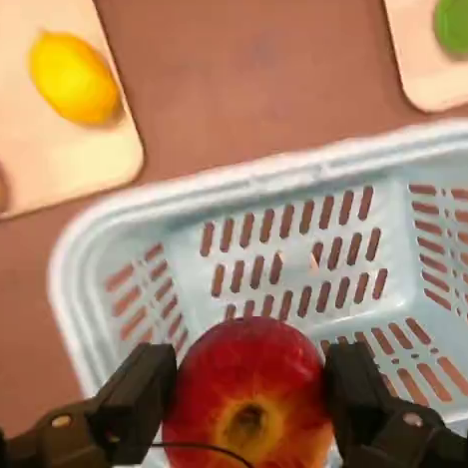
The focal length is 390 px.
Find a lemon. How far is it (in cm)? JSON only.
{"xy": [70, 73], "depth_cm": 32.2}
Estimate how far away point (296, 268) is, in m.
0.425
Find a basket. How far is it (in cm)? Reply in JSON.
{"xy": [405, 242], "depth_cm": 42.3}
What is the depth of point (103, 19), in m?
0.368
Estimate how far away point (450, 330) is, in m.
0.365
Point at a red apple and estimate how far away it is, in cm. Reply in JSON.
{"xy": [249, 392], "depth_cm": 11.9}
